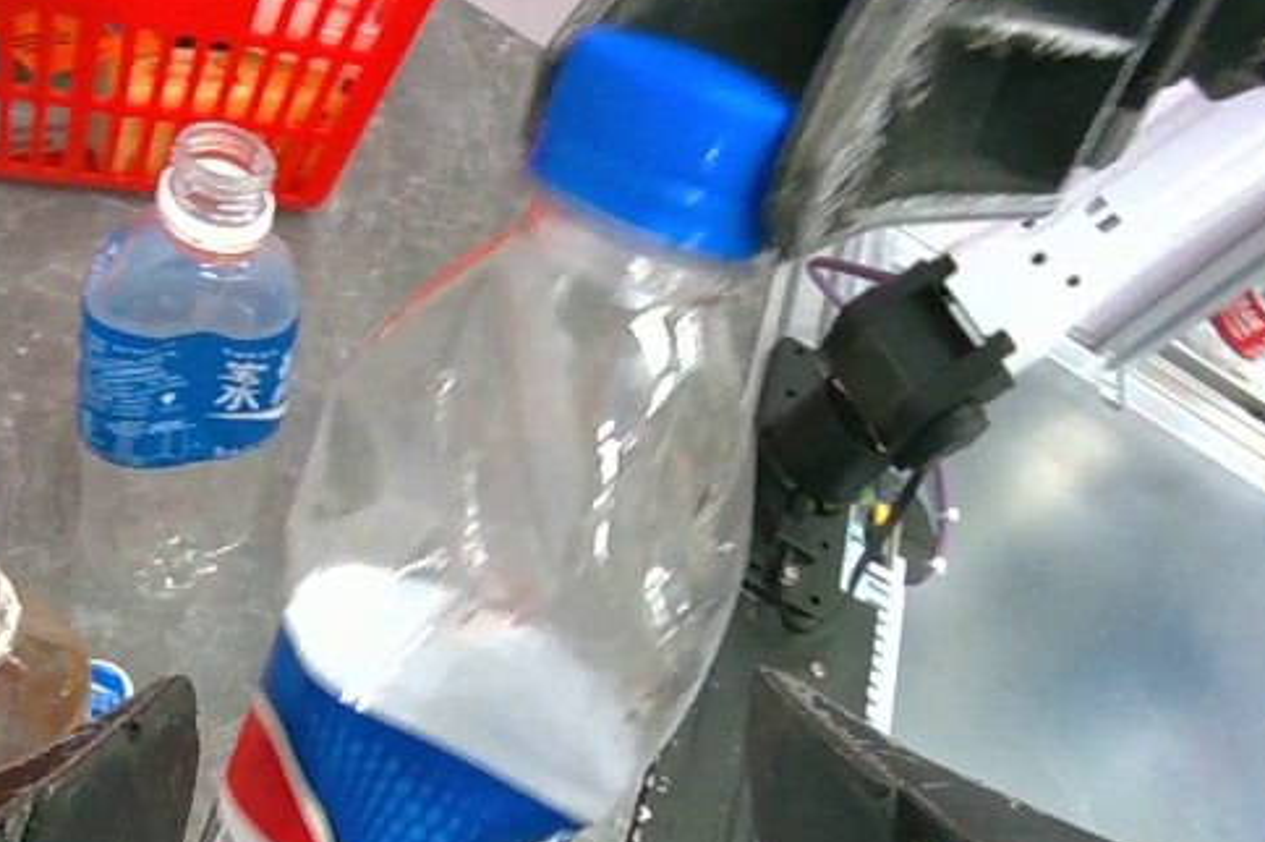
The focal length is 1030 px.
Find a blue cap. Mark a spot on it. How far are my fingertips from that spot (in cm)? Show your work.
Where the fingertips would meet: at (469, 706), depth ~ 14.9 cm
Blue cap: at (662, 137), depth ~ 10.9 cm
Ahead = object depth - fingertip depth = 10.9 - 14.9 = -4.0 cm
Right of the fingertips ~ 2.1 cm
Down from the fingertips ~ -6.6 cm
Total distance = sqrt(ahead**2 + right**2 + down**2) = sqrt((-4.0)**2 + 2.1**2 + (-6.6)**2) = 8.0 cm
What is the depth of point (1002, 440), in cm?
71.1
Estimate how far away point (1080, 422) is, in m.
0.76
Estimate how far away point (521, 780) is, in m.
0.14
